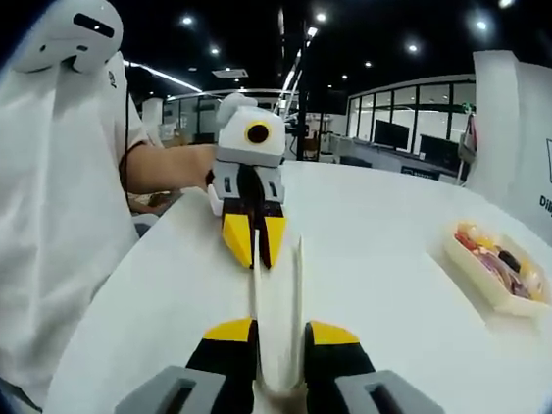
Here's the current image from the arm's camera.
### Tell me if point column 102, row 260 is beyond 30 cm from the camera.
no

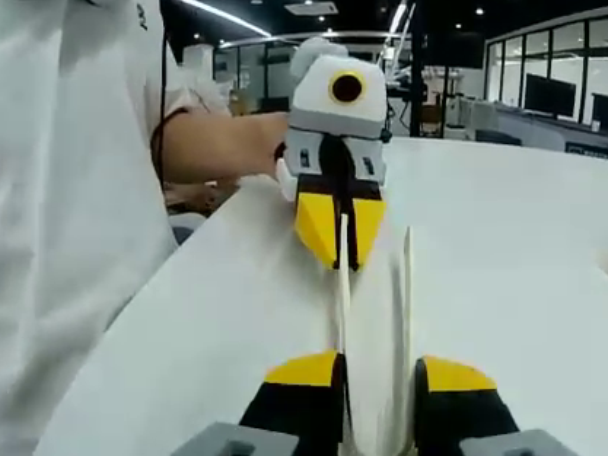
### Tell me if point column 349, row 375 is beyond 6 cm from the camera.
yes

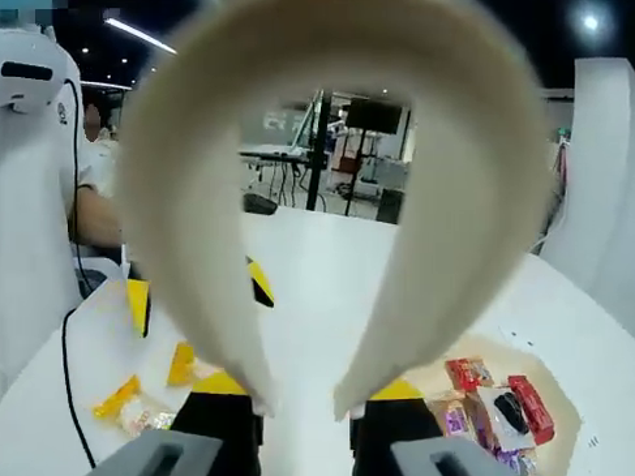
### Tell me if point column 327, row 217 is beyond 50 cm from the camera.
yes

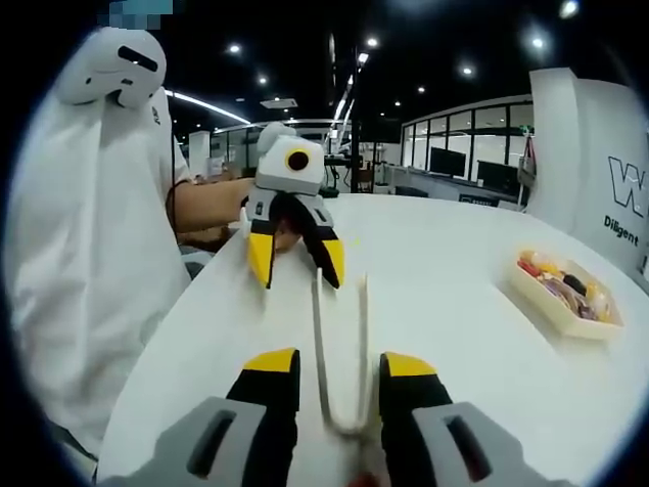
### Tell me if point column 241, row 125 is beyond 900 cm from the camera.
no

